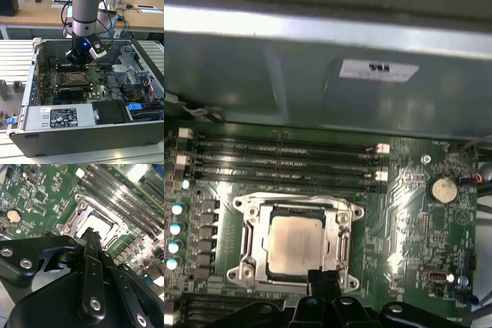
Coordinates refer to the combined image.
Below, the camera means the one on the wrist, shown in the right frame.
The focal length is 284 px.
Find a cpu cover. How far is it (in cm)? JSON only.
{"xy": [343, 246], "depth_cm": 21.5}
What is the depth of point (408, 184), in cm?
22.6
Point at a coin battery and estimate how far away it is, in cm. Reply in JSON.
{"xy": [443, 188], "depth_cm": 22.1}
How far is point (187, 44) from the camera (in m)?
0.11
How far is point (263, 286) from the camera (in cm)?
21.8
